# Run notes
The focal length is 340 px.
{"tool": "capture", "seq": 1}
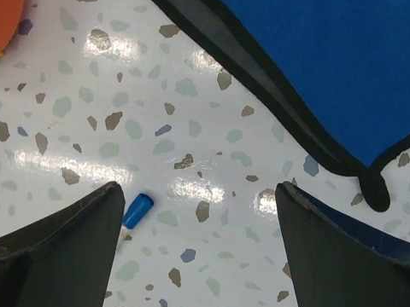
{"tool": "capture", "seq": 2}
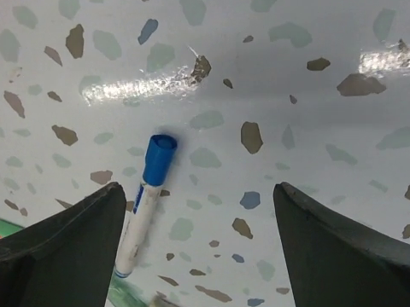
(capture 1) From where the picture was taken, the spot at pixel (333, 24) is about 0.256 m away.
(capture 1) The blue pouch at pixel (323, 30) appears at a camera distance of 0.258 m.
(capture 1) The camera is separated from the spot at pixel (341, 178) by 0.285 m.
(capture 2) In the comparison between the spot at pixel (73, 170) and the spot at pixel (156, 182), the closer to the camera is the spot at pixel (156, 182).
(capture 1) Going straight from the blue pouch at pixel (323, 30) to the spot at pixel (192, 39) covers 0.104 m.
